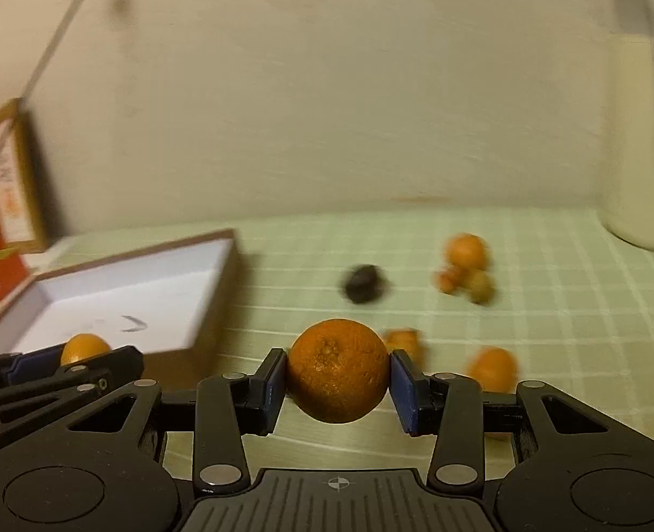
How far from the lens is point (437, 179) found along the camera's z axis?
496 millimetres

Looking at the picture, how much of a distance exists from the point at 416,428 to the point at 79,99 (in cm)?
78.0

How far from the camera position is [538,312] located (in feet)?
0.945

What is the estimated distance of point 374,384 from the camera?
0.126 metres

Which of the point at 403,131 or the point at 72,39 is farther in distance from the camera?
the point at 72,39

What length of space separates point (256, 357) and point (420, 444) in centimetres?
15.3

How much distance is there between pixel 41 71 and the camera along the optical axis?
1.929 feet

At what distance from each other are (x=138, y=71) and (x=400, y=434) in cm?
62.4

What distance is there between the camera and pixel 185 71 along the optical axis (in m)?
0.518

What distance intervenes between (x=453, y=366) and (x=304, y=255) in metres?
0.235

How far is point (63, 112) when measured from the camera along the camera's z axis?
0.622m

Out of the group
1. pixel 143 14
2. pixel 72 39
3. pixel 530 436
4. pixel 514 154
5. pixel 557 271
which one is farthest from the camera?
pixel 72 39

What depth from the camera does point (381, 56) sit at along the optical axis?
43.5 cm

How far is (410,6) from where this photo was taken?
1.282 feet

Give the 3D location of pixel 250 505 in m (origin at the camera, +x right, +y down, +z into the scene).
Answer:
(-0.012, 0.035, 0.051)

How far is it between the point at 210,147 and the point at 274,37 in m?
0.197

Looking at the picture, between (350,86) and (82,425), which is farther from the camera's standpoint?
(350,86)

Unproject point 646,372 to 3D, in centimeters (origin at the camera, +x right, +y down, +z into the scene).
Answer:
(21.8, 7.4, 20.3)

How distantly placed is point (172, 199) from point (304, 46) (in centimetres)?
34.5

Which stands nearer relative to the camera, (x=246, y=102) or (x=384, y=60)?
(x=384, y=60)

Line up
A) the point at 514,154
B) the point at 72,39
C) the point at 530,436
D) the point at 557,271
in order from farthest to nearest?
the point at 72,39 → the point at 514,154 → the point at 557,271 → the point at 530,436

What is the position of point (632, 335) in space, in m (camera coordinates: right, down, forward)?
(0.230, 0.053, 0.235)

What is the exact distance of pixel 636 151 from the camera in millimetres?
284
